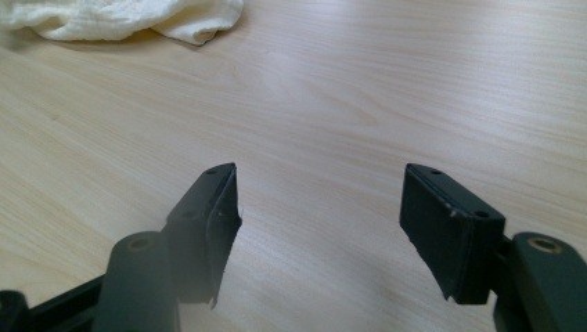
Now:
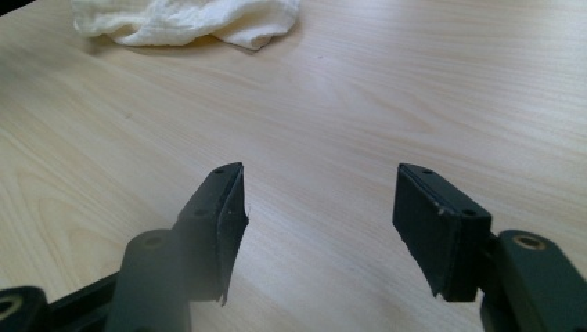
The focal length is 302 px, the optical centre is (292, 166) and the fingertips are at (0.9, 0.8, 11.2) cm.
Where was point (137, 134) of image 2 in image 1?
[65, 138]
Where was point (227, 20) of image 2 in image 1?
[167, 13]
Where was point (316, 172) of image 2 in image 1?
[261, 170]
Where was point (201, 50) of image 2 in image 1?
[139, 46]
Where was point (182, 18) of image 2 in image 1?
[116, 10]
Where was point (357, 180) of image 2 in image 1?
[303, 176]
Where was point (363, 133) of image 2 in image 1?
[308, 128]
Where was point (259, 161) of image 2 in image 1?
[201, 161]
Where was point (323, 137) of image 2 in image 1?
[268, 134]
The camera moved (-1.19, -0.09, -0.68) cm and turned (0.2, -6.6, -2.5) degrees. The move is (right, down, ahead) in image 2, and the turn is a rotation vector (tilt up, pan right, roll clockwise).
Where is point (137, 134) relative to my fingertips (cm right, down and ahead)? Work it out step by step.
In image 1: (65, 138)
Lens distortion: small, but the shift is too small to rely on once the turn is undone
Depth ≈ 21.9 cm
Right of the camera = (x − centre x) × depth ÷ focal length = (137 − 292) × 21.9 ÷ 302 = -11.2 cm
Down from the camera = (y − centre y) × depth ÷ focal length = (134 − 166) × 21.9 ÷ 302 = -2.3 cm
Offset = (right, down, depth) − fingertips = (-11.2, -2.3, 21.9) − (0.9, 0.8, 11.2) = (-12.1, -3.1, 10.7) cm
Between the fingers? no
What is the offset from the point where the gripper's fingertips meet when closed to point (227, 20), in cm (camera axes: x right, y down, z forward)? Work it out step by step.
In image 1: (167, 13)
Lens distortion: small, but the shift is too small to rely on once the turn is undone
Depth ≈ 26.9 cm
Right of the camera ≈ -5.8 cm
Down from the camera ≈ -13.2 cm
Offset = (right, down, depth) − fingertips = (-5.8, -13.2, 26.9) − (0.9, 0.8, 11.2) = (-6.7, -14.0, 15.7) cm
Between the fingers? no
